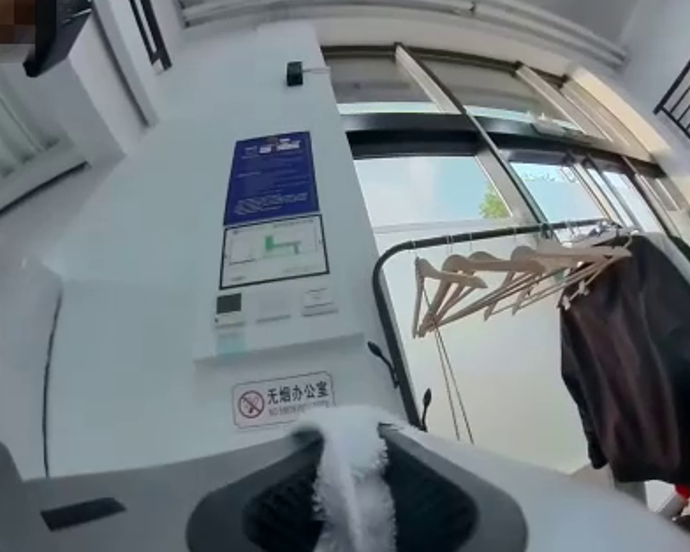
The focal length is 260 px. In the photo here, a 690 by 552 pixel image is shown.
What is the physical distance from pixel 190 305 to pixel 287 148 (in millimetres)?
664

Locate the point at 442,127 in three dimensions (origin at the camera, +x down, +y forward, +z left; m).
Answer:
(-0.961, 1.514, -0.605)

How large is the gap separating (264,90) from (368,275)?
123.2 cm

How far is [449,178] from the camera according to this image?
1518 mm

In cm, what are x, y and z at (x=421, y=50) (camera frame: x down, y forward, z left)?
(-275.5, 260.0, -85.7)

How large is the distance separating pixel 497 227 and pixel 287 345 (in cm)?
124.5

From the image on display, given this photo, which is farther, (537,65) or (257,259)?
(537,65)

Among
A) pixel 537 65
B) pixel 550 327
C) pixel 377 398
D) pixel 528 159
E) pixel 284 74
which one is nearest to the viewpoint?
pixel 377 398

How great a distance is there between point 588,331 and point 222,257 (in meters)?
1.183

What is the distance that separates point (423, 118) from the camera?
5.083 ft

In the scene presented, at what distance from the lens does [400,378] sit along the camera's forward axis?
0.542 metres

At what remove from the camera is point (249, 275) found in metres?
0.707

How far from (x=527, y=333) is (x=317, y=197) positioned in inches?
35.74

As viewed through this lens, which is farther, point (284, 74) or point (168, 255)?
point (284, 74)

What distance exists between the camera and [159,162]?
3.298ft

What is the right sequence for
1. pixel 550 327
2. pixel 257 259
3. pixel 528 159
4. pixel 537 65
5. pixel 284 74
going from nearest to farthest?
pixel 257 259
pixel 550 327
pixel 284 74
pixel 528 159
pixel 537 65

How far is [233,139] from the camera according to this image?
3.365 feet

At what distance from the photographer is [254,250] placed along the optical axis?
2.448 feet

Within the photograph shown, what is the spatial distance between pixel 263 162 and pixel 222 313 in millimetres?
587

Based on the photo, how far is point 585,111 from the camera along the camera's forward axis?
7.868ft

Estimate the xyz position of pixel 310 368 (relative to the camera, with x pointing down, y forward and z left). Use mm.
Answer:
(227, 633, 87)

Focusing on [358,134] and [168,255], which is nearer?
[168,255]

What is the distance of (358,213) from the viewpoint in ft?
2.665
